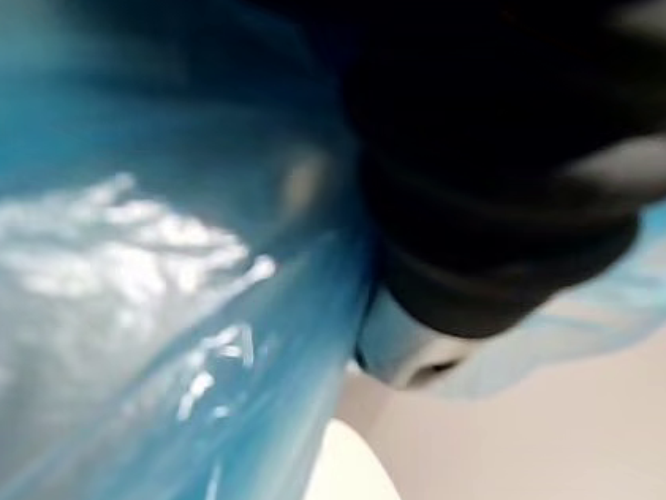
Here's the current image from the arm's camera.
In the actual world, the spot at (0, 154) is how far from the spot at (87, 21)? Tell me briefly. 4.2 centimetres
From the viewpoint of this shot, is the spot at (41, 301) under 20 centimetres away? Yes.
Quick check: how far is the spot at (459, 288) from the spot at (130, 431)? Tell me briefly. About 7.7 centimetres apart.
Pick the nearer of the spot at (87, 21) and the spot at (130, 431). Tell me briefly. The spot at (87, 21), by the look of it.
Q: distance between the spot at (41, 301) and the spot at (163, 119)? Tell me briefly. Roughly 5.0 centimetres in a straight line.
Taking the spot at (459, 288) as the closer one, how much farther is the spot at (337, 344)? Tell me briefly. 2.3 centimetres, approximately.
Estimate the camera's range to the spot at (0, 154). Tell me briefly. 10.2 centimetres or so.
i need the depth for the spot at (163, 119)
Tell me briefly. 9.8 centimetres from the camera.
